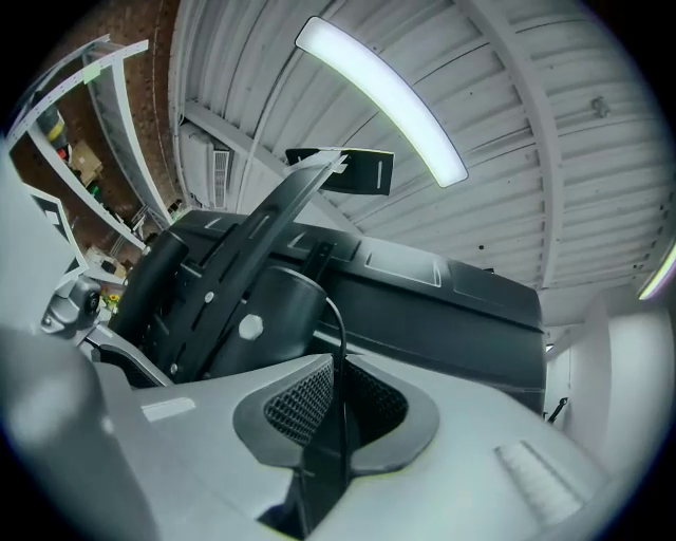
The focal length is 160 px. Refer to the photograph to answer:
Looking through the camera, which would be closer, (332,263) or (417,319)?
(417,319)

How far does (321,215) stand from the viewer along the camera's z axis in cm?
172.5

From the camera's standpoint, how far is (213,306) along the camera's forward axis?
0.14m

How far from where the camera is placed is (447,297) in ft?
0.77

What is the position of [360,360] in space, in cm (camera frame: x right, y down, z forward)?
(1.4, 5.4, 9.1)

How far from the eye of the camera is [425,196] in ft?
4.25

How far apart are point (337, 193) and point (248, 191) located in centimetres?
137.6

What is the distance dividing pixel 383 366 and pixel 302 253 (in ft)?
0.82

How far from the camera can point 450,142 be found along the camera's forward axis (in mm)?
608

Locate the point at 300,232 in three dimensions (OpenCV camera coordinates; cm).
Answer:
(-8.3, -8.9, 34.6)

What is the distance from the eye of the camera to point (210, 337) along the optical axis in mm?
127

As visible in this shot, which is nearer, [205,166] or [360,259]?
[360,259]

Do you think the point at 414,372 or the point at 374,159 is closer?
the point at 414,372

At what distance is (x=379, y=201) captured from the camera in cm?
154.1

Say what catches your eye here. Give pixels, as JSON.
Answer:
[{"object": "thin black cable", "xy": [340, 322]}]

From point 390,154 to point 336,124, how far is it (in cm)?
121.2

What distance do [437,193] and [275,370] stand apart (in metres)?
1.67

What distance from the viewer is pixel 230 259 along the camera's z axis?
0.17 metres
